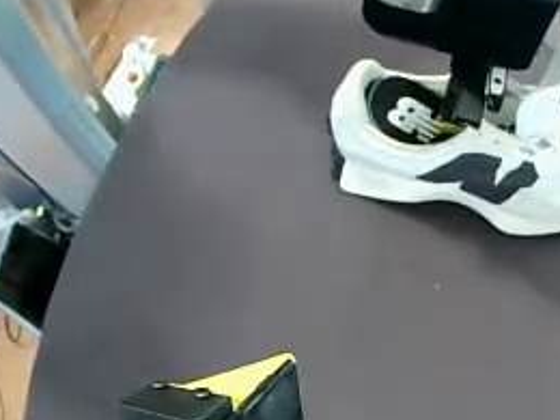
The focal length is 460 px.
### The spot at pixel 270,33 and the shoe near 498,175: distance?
13.1 inches

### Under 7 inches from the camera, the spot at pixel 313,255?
No

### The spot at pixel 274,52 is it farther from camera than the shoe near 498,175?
Yes

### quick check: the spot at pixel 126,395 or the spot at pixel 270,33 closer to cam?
The spot at pixel 126,395

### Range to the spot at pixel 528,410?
12.1 inches

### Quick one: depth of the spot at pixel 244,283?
16.0 inches

